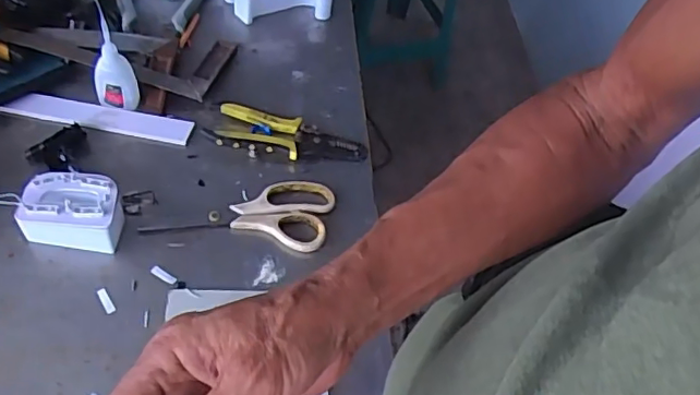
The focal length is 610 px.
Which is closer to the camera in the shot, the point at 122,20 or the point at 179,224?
the point at 179,224

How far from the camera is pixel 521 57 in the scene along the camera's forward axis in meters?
2.025

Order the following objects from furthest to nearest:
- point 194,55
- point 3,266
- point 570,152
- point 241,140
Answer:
point 194,55, point 241,140, point 3,266, point 570,152

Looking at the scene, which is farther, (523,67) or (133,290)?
(523,67)

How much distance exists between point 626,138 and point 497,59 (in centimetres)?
162.0

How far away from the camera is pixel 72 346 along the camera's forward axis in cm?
49.5

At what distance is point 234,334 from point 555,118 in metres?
0.238

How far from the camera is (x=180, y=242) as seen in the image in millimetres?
569

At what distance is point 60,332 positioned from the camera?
50.1 cm

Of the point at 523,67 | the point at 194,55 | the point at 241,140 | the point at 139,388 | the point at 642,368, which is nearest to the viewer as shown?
the point at 642,368

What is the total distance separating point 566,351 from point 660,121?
0.567 feet

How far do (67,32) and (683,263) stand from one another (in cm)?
69.1

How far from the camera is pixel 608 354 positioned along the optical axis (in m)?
0.253

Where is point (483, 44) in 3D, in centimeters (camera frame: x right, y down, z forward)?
(40.5, -46.8, 188.2)

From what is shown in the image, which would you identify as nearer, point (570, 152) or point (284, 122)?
point (570, 152)

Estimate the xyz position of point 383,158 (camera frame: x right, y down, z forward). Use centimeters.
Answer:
(8.9, -10.6, 166.7)

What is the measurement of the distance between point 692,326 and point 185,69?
1.965 feet

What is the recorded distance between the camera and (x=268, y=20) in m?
0.787

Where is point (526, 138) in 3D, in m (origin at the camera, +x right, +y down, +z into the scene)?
(0.107, -0.036, 0.380)

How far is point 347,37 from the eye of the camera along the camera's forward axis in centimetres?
79.1

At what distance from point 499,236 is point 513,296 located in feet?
0.147

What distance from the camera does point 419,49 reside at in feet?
5.677

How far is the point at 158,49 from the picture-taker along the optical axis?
69.1 cm
